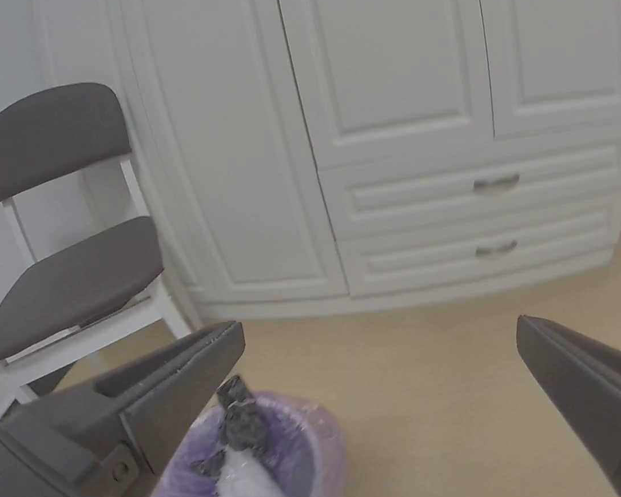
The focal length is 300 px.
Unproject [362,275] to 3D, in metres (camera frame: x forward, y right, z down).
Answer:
(0.779, 0.133, 0.074)

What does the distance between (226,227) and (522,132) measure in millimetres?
753

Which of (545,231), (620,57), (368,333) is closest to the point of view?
(620,57)

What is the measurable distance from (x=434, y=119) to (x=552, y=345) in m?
0.572

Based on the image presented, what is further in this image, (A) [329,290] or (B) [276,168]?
(A) [329,290]

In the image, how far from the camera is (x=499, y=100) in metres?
0.467

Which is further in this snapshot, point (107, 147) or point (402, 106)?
point (107, 147)

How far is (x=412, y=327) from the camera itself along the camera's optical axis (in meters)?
0.770

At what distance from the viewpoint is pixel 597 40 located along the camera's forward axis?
1.072 ft

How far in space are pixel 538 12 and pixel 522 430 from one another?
2.711 ft

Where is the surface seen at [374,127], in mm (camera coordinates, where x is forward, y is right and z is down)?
(561, 128, -245)

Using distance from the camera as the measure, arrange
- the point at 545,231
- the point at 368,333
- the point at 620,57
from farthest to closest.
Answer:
the point at 368,333, the point at 545,231, the point at 620,57

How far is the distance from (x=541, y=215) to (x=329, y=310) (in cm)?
63.9

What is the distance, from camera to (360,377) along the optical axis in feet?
2.295

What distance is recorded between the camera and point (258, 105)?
588mm

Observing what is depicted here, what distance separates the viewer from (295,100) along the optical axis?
1.854 feet

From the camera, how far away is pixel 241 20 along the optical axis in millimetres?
492

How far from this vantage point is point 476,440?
0.478 metres

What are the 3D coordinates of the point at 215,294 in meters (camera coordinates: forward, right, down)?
(0.945, -0.296, 0.147)

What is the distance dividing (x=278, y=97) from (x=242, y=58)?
11.5 cm

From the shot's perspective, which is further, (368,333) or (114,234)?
(368,333)

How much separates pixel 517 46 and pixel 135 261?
31.98 inches

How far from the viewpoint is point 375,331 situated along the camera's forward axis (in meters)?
0.804
